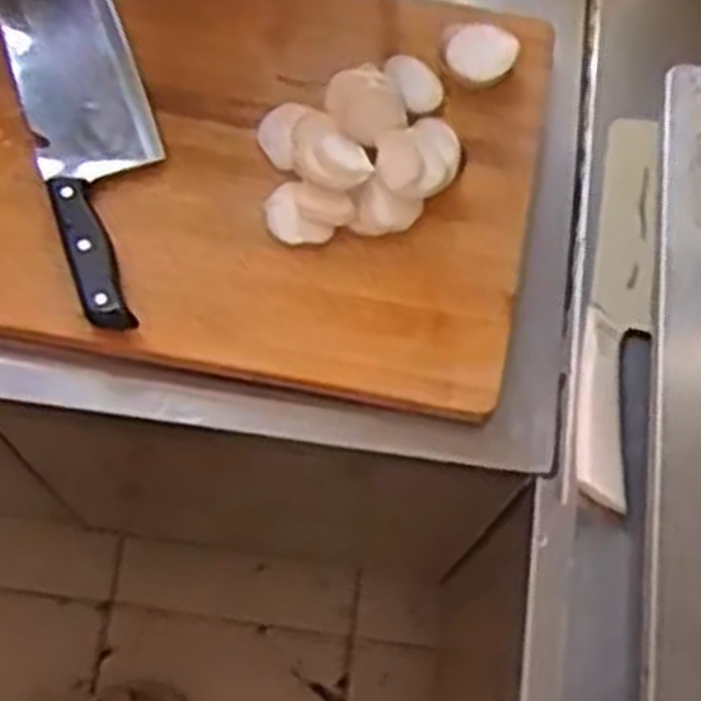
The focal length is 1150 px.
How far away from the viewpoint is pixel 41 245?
67.7 centimetres

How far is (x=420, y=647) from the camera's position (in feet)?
4.423

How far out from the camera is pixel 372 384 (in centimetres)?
67.4

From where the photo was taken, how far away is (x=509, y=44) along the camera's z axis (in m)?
0.723

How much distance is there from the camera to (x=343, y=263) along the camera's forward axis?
0.694 metres

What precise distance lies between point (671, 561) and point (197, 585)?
0.908m

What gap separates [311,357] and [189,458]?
0.695 meters

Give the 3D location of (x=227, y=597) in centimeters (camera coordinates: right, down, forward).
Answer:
(-14.8, 29.6, 139.5)

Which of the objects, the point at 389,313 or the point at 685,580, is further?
the point at 389,313

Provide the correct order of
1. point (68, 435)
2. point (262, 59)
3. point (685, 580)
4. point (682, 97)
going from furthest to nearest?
point (68, 435)
point (262, 59)
point (682, 97)
point (685, 580)

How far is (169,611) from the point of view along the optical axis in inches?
55.01

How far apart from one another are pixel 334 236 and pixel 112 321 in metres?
0.142

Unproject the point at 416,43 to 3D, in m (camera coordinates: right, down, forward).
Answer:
(0.044, -0.208, 0.764)

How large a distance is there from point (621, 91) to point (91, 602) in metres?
0.897

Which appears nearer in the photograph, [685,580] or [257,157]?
[685,580]

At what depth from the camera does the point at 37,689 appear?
1369 mm

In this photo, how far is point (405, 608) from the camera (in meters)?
1.355

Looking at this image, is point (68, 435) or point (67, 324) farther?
point (68, 435)

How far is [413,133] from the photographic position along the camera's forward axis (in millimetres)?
692

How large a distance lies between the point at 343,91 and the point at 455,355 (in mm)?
176

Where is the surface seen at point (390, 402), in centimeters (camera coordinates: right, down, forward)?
(2.3, 3.0, 67.6)

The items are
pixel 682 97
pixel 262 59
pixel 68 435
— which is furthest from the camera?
pixel 68 435

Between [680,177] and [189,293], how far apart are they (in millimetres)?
290
